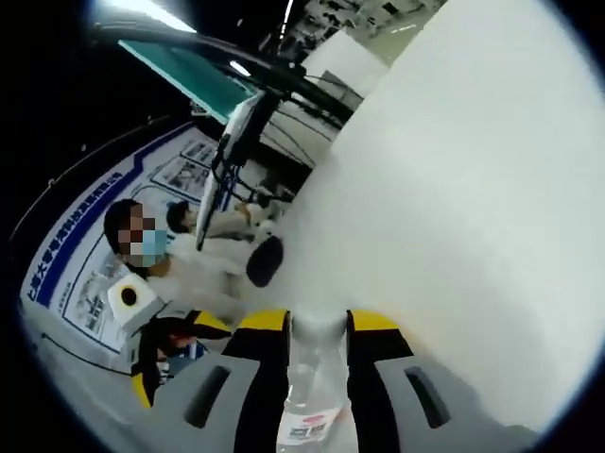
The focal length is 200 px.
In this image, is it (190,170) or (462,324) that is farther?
(190,170)

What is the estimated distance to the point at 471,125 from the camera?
0.109 metres

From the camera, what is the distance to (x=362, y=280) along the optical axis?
0.163 metres

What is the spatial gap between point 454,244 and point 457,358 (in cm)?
7.3

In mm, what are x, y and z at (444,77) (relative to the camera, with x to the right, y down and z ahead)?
(143, -156, 139)

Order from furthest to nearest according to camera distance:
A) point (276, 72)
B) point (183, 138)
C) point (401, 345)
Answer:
point (183, 138) > point (276, 72) > point (401, 345)

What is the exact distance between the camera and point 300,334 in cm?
10.3

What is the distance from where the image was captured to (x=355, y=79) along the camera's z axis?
131.5 cm

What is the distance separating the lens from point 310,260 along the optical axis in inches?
9.62

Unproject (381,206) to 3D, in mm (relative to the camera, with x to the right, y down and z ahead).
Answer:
(63, -13, 176)

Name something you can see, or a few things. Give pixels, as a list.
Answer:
- wall poster (85, 269)

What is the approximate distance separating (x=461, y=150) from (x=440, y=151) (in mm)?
21

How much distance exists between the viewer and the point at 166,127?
3.068m

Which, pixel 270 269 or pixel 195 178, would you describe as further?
pixel 195 178

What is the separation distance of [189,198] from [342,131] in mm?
2522

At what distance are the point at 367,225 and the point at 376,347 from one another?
0.128m

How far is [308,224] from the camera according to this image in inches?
11.15

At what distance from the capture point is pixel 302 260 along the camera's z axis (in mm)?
263
